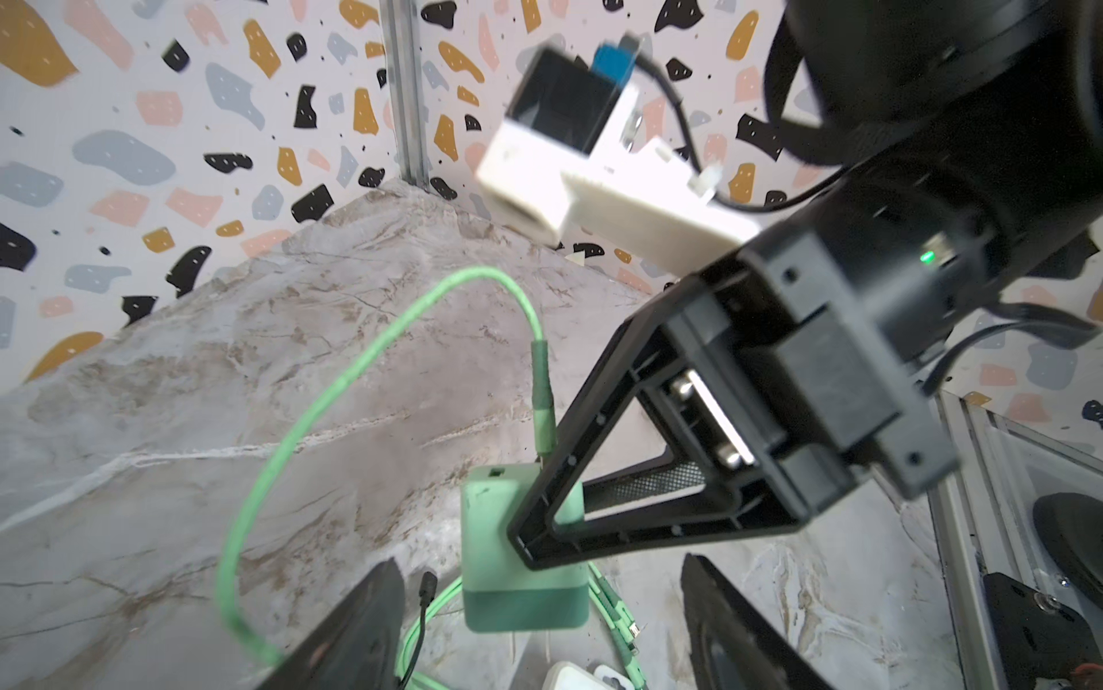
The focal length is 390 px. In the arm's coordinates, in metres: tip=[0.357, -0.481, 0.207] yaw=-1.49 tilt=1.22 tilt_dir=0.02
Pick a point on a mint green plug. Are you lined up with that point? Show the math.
Mint green plug: pixel (514, 555)
Going straight down, the gripper lands at: (529, 610)
Error right in the picture ≈ -0.006 m
Error up in the picture ≈ 0.012 m
Picture right, in the arm's axes = (cos(yaw), sin(yaw)) = (cos(-1.49), sin(-1.49)) = (0.081, -0.997)
Picture up, in the arm's axes = (-sin(yaw), cos(yaw)) = (0.997, 0.081)
Move = error right · picture right + error up · picture up = -0.006 · (0.081, -0.997) + 0.012 · (0.997, 0.081) = (0.011, 0.007) m
Target = tip + move = (0.357, -0.481) + (0.011, 0.007) = (0.368, -0.474) m
Distance to move = √(0.011² + 0.007²) = 0.013 m
Lined up (within 0.02 m)? 0.013 < 0.02, so yes
